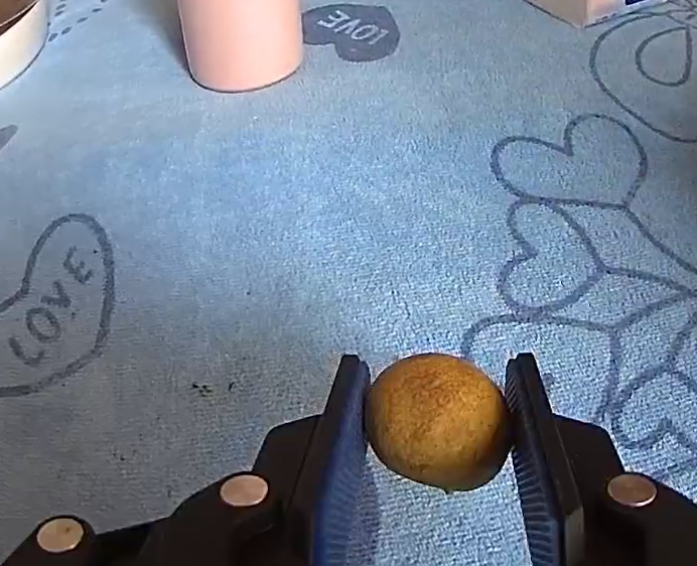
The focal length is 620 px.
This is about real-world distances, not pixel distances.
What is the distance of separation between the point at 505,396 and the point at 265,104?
213mm

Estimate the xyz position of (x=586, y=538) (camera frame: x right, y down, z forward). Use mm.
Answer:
(31, 35, 74)

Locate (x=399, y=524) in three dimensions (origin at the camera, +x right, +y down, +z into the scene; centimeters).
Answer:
(1.2, 6.5, 15.6)

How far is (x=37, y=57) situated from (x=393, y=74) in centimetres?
23.1

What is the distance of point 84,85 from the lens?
1.026 ft

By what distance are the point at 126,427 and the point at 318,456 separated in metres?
0.106

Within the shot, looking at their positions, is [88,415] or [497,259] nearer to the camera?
[88,415]

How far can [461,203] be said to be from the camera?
0.774ft

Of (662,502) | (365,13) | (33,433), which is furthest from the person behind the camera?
(365,13)

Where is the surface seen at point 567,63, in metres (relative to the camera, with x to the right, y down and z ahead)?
(0.118, -0.119, 0.306)

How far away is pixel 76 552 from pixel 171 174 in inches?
7.97

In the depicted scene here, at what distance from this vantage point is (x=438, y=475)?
0.359ft

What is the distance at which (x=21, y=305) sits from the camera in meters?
0.209

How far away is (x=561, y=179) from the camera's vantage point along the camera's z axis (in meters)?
0.243

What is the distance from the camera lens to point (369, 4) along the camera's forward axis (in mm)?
366

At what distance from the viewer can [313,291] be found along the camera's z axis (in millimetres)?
211

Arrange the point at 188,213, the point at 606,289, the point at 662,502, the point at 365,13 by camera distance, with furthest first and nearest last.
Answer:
the point at 365,13, the point at 188,213, the point at 606,289, the point at 662,502

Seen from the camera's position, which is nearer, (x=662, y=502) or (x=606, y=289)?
(x=662, y=502)

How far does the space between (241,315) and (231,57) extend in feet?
0.498

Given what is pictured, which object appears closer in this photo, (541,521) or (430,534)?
(541,521)

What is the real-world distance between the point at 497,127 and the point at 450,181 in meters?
0.046

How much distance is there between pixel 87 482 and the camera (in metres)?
0.165

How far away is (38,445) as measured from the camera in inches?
6.79
